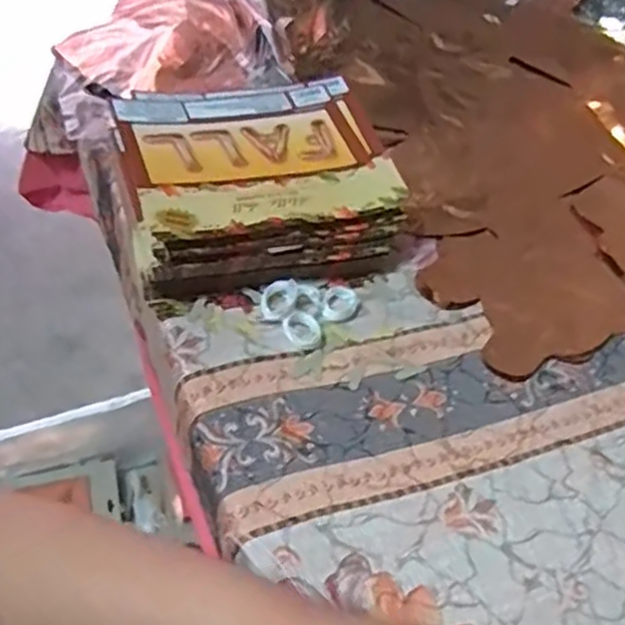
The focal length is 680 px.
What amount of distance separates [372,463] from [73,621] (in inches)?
8.64

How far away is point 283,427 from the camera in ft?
1.531

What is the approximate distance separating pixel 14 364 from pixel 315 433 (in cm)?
101.2

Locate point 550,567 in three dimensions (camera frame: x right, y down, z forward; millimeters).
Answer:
(151, 162, 432)

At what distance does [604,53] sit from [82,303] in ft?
3.441

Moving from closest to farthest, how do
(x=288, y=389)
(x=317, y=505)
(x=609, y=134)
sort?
(x=317, y=505) < (x=288, y=389) < (x=609, y=134)

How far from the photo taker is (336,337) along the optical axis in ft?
1.717

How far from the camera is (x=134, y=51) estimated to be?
67.4cm

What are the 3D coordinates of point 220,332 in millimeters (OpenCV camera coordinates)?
(-69, 15, 508)

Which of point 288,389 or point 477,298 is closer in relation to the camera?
point 288,389

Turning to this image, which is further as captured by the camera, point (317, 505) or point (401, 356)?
point (401, 356)

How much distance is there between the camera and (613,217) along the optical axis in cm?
63.9

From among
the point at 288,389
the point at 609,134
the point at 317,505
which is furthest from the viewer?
the point at 609,134

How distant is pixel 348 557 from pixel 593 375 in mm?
252

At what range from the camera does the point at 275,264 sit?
1.723 feet

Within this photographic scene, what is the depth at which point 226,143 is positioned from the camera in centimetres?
55.6

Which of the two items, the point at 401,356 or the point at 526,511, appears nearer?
the point at 526,511

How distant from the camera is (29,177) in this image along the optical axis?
0.843m

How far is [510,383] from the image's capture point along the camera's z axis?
20.63 inches

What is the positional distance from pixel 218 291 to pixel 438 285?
0.184 metres

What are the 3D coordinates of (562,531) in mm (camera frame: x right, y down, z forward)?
(165, 145, 450)

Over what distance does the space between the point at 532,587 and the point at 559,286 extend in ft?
0.865

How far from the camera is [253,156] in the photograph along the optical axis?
55.3cm
